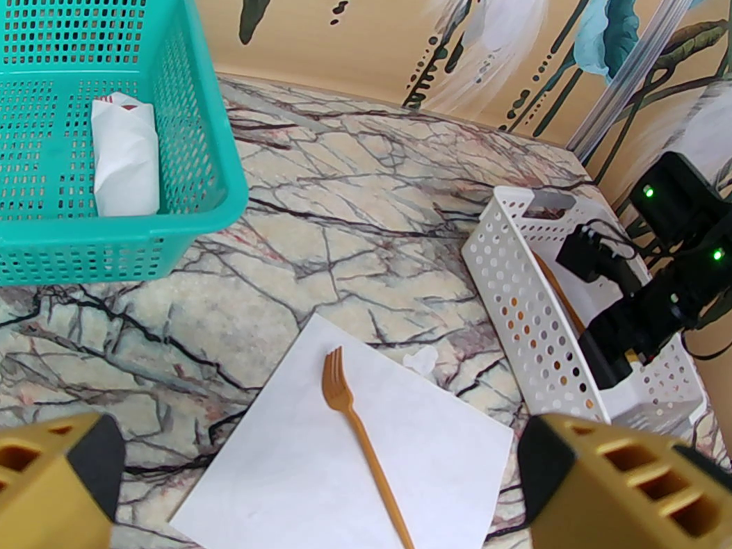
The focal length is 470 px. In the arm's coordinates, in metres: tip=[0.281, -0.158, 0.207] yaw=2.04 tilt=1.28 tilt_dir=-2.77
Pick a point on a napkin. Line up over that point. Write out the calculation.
Napkin: at (288, 504)
Spot straight below the gripper: (200, 522)
Error right in the picture ≈ 0.054 m
Error up in the picture ≈ 0.018 m
Picture right, in the arm's axes = (cos(yaw), sin(yaw)) = (cos(2.04), sin(2.04)) = (-0.452, 0.892)
Picture up, in the arm's axes = (-sin(yaw), cos(yaw)) = (-0.892, -0.452)
Move = error right * picture right + error up * picture up = 0.054 * (-0.452, 0.892) + 0.018 * (-0.892, -0.452) = (-0.040, 0.040) m
Target = tip + move = (0.281, -0.158) + (-0.040, 0.040) = (0.241, -0.118) m
Distance to move = sqrt((-0.040)^2 + 0.040^2) = 0.057 m
Lined up before the move (within 0.02 m)? 0.057 >= 0.02, so no
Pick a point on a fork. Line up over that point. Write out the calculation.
Fork: at (337, 392)
Spot straight below the gripper: (200, 522)
Error right in the picture ≈ 0.086 m
Error up in the picture ≈ 0.098 m
Picture right, in the arm's axes = (cos(yaw), sin(yaw)) = (cos(2.04), sin(2.04)) = (-0.452, 0.892)
Picture up, in the arm's axes = (-sin(yaw), cos(yaw)) = (-0.892, -0.452)
Move = error right * picture right + error up * picture up = 0.086 * (-0.452, 0.892) + 0.098 * (-0.892, -0.452) = (-0.126, 0.032) m
Target = tip + move = (0.281, -0.158) + (-0.126, 0.032) = (0.155, -0.126) m
Distance to move = sqrt((-0.126)^2 + 0.032^2) = 0.130 m
Lined up before the move (within 0.02 m)? 0.130 >= 0.02, so no
